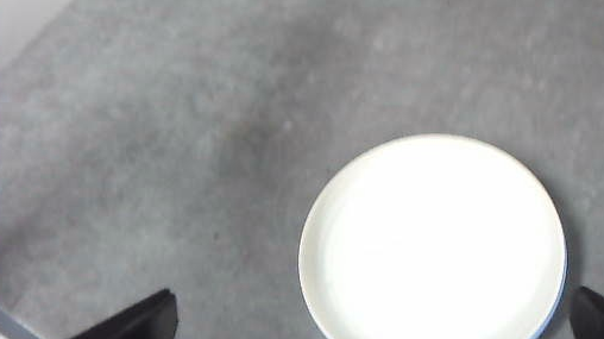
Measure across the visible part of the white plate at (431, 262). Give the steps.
Physical size ≈ 20.8 cm
Edges: (299, 259), (565, 259)
Size in the image = 565 - 299 = 266 px
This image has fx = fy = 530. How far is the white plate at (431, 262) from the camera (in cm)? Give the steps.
Depth = focal length × physical size / size in the image = 530 × 20.8 / 266 = 41.4 cm
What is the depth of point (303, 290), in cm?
41.9
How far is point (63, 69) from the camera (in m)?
0.700
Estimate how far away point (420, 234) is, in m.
0.444
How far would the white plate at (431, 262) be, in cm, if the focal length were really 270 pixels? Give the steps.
Depth = focal length × physical size / size in the image = 270 × 20.8 / 266 = 21.1 cm
